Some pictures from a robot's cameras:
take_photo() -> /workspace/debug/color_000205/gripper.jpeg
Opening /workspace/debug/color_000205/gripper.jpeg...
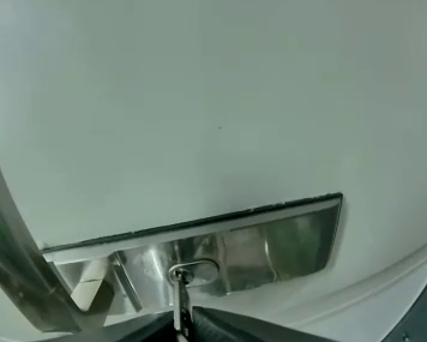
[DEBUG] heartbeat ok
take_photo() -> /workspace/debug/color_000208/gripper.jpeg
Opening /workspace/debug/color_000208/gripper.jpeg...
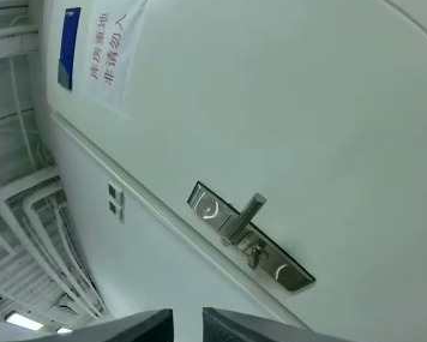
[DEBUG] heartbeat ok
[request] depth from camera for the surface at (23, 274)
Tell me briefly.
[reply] Looks like 55.2 inches.
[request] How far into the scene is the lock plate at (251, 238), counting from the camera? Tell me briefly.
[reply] Approximately 16.5 inches.
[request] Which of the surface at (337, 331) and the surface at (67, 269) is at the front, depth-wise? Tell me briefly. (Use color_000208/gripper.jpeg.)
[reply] It's the surface at (337, 331).
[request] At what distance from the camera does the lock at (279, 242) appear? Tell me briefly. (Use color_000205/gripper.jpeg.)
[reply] Looks like 5.3 inches.
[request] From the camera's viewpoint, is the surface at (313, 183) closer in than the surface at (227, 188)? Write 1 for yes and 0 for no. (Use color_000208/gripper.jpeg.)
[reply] 1
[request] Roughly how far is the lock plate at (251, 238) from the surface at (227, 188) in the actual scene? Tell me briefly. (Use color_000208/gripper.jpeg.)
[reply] Estimated: 5.3 inches.
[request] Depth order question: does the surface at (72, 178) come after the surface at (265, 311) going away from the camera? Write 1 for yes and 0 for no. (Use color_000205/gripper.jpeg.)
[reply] 0
